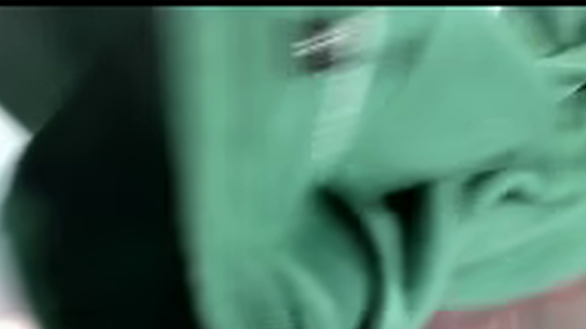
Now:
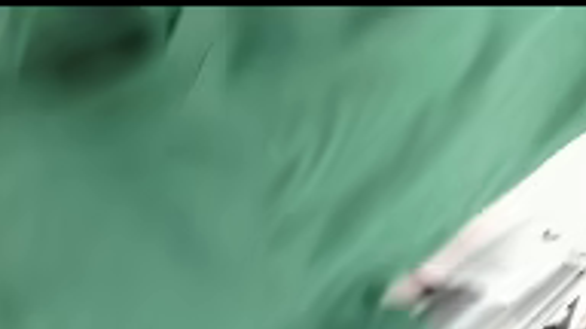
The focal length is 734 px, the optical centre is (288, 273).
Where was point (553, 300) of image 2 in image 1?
out of view
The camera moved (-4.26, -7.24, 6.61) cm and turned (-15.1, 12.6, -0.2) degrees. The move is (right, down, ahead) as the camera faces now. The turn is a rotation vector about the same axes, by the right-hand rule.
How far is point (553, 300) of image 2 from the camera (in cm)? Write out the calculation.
Same point in image 1: out of view, so can't triangulate
Estimated depth ≈ 81.3 cm
